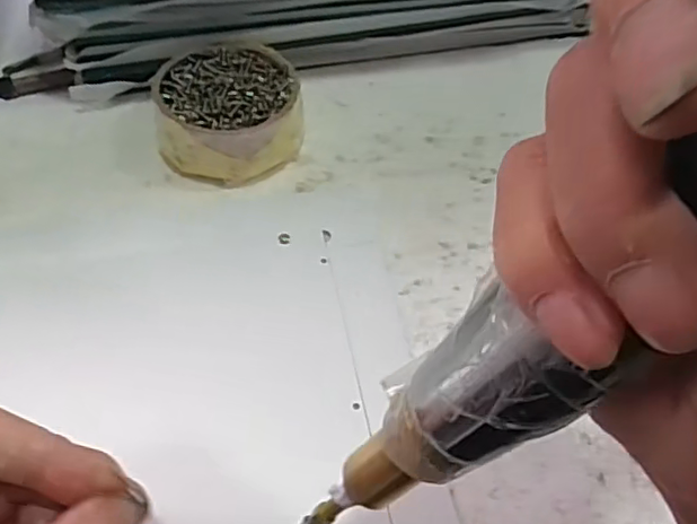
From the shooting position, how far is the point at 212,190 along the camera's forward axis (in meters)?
0.382

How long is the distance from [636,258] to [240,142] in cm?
28.7

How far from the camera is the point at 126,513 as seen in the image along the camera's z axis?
21.5cm

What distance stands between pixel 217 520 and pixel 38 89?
32.1 cm

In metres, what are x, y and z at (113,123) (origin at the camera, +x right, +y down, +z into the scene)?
(-0.148, -0.087, 0.413)

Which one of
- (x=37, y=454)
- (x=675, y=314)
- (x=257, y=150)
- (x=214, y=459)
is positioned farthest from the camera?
(x=257, y=150)

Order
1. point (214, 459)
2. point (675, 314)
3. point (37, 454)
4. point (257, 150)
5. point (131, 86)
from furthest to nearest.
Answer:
point (131, 86) → point (257, 150) → point (214, 459) → point (37, 454) → point (675, 314)

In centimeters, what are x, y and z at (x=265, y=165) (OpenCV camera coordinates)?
(-4.8, -5.6, 38.0)

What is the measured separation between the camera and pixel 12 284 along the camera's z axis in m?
0.326

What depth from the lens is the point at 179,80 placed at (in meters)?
0.385

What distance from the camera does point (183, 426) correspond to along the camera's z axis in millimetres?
284

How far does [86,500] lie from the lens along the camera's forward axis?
0.684 feet

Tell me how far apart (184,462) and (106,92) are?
25.3 cm

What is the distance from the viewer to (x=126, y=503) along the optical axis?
21.5 centimetres

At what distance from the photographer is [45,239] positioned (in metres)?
0.348

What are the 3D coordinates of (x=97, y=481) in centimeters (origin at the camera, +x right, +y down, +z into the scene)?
(-8.0, 7.0, 21.0)

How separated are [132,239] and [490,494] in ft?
0.729

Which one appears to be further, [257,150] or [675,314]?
[257,150]

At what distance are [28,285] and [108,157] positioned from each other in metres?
0.101

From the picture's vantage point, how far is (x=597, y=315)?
0.110 meters

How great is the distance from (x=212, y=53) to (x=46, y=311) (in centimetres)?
18.4

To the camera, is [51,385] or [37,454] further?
[51,385]

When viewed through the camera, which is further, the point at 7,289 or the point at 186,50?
the point at 186,50
